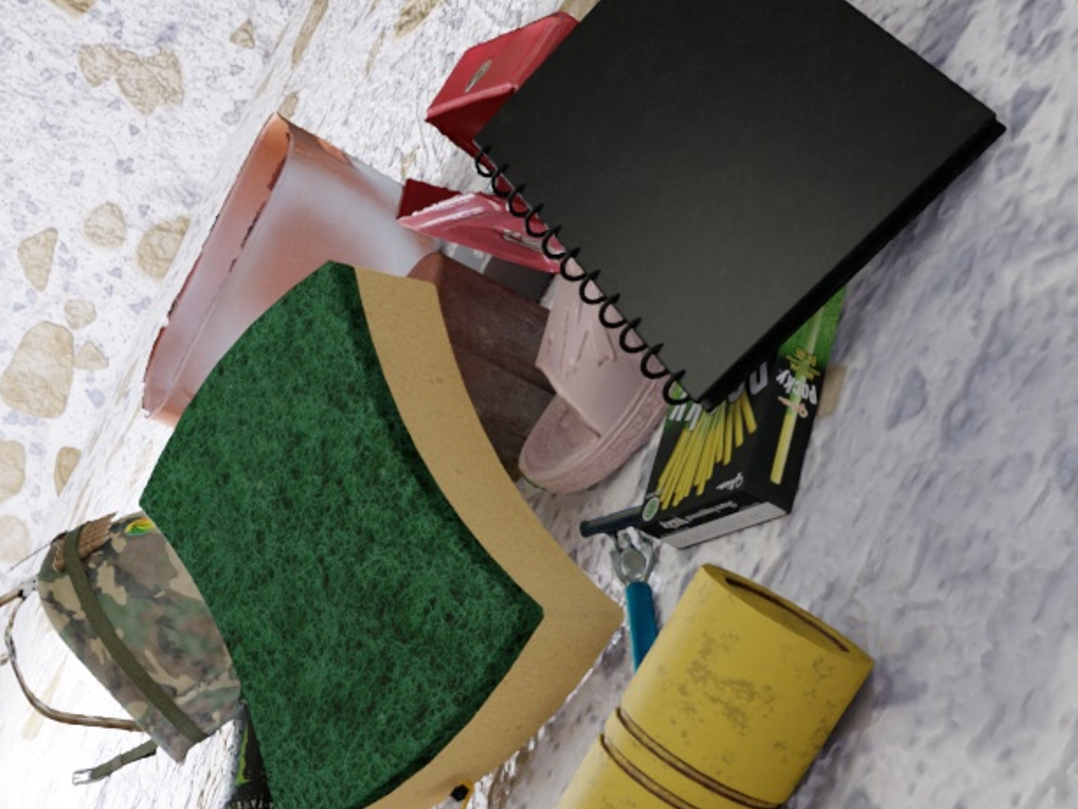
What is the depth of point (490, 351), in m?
0.90
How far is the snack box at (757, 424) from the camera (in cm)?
71.5
